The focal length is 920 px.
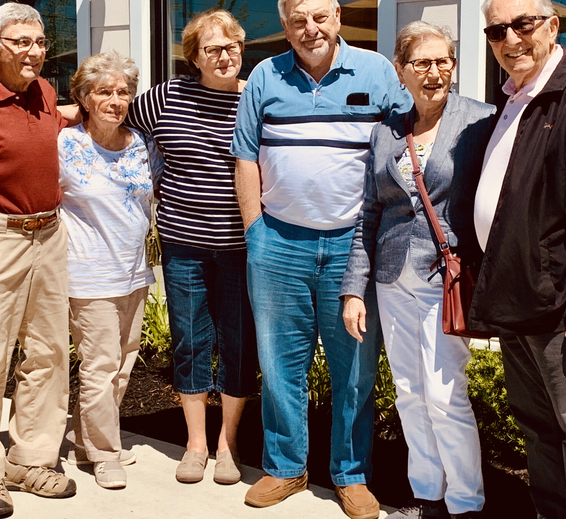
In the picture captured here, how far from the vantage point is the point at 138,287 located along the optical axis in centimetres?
408

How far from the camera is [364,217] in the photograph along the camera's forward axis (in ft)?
11.1

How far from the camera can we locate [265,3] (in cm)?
606

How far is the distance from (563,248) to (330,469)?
1.53 metres

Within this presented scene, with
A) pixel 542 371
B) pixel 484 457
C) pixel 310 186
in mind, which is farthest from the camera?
pixel 484 457

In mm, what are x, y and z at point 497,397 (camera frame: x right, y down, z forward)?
(974, 624, 4187)

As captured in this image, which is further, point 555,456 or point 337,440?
point 337,440

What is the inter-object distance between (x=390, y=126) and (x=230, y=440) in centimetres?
165

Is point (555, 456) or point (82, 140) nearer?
point (555, 456)

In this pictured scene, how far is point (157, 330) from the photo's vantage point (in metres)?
5.92

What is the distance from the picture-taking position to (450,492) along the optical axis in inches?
130

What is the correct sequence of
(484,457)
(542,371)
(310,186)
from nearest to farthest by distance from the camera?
1. (542,371)
2. (310,186)
3. (484,457)

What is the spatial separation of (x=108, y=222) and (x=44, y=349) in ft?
1.97

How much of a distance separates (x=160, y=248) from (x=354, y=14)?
216cm

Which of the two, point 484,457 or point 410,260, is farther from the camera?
point 484,457

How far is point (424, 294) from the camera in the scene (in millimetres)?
3215

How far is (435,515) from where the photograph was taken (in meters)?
3.44

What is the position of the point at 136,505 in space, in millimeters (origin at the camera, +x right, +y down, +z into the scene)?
(-599, 1008, 3800)

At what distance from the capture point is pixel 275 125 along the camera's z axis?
11.6 ft

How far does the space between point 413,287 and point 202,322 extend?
46.5 inches

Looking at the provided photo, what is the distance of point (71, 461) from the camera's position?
4.33m

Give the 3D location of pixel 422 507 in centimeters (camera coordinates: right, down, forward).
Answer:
(52, 93, 347)

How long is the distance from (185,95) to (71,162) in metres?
0.55
